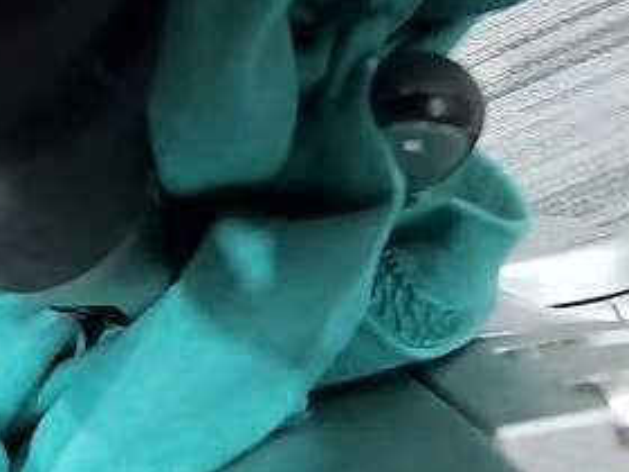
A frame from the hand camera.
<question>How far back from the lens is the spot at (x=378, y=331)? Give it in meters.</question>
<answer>0.099 m</answer>
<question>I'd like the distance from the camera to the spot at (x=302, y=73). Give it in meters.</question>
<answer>0.088 m</answer>
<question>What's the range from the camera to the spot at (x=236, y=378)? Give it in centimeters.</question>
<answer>8.3 cm</answer>
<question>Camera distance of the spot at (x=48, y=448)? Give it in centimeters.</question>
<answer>8.4 cm</answer>
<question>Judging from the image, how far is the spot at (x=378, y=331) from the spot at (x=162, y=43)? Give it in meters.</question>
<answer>0.051 m</answer>
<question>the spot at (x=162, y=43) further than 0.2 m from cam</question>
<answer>nope</answer>
